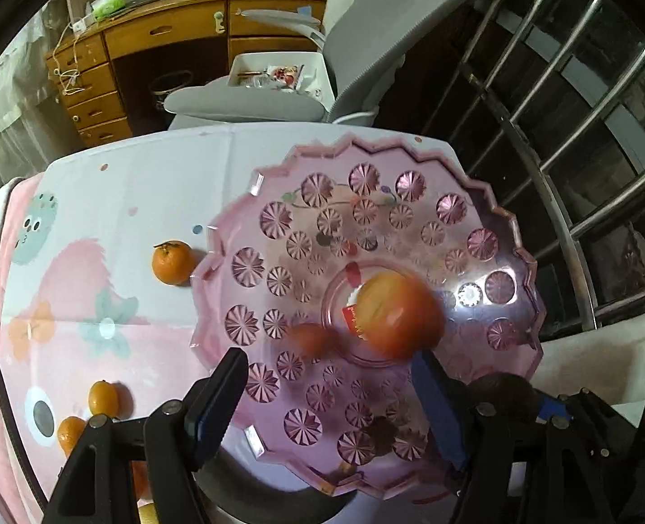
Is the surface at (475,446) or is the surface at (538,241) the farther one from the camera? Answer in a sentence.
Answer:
The surface at (538,241) sits farther back.
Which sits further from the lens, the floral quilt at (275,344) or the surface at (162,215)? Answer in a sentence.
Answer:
No floral quilt in view, so I can't say.
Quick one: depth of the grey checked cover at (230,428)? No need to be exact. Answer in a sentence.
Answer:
I can't find the grey checked cover in this picture.
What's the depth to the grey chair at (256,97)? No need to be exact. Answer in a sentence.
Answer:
The camera is 333 mm from the grey chair at (256,97).
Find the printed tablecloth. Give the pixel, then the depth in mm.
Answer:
(147,192), 268 mm
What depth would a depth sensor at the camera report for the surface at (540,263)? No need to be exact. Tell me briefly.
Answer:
Approximately 335 mm.
